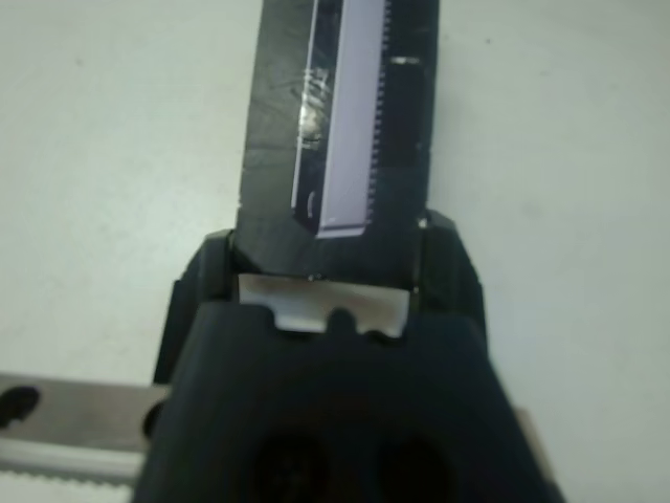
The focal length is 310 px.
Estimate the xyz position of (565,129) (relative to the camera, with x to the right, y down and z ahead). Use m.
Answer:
(0.114, -0.056, 0.139)

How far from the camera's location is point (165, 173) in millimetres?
130

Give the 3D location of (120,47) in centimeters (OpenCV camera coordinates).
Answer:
(-9.8, -10.3, 15.3)

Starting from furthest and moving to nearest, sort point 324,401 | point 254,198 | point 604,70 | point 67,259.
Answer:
point 604,70 > point 67,259 > point 254,198 > point 324,401

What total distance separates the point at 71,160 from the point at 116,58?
60mm

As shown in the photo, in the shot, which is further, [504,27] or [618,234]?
[504,27]

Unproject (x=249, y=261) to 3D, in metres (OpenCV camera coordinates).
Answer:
(-0.020, 0.002, 0.091)

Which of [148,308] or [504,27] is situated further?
[504,27]

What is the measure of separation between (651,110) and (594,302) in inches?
4.26

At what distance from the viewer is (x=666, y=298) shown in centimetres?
11.1

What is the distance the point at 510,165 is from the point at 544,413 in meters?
0.098

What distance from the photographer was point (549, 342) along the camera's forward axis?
109mm

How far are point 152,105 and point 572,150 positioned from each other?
190 millimetres

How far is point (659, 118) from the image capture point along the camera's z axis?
0.139 meters

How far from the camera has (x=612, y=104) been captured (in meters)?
0.143

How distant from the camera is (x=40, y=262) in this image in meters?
0.119

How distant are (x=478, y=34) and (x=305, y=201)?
15.3 cm

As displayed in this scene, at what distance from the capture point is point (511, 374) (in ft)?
0.351

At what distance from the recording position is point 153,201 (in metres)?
0.126

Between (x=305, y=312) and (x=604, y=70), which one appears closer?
(x=305, y=312)

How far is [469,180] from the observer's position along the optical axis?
133 mm

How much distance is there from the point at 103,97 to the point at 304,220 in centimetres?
12.6

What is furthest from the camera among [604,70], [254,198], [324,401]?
[604,70]
